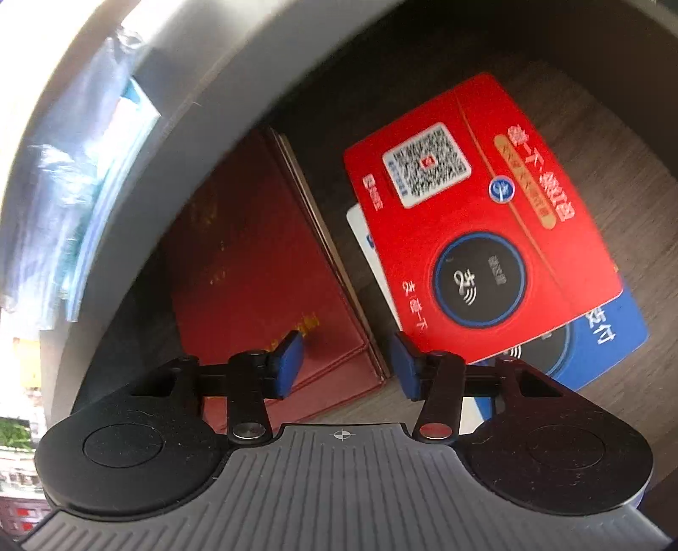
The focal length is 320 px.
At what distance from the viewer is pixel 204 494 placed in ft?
0.123

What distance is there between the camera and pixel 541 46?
0.153m

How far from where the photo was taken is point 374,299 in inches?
7.12

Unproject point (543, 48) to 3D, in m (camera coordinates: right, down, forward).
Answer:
(0.142, -0.160, 0.152)

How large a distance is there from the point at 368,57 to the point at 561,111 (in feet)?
0.555

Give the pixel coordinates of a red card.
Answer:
(479,221)

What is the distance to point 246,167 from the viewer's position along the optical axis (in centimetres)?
25.7

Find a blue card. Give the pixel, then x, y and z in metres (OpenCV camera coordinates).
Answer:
(610, 334), at (0.135, 0.033, 0.117)

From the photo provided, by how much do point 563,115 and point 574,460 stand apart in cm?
19.2

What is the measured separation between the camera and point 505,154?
0.160 m

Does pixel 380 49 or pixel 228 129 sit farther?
pixel 380 49

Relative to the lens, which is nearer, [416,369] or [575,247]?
[416,369]

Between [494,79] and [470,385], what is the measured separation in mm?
200

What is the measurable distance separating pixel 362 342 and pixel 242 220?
0.144 metres

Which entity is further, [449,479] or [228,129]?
[228,129]

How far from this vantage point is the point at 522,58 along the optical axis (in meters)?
0.162

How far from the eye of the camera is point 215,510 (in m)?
0.035

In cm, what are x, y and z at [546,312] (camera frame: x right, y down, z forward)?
(10.2, 2.2, 13.7)

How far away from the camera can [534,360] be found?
137mm
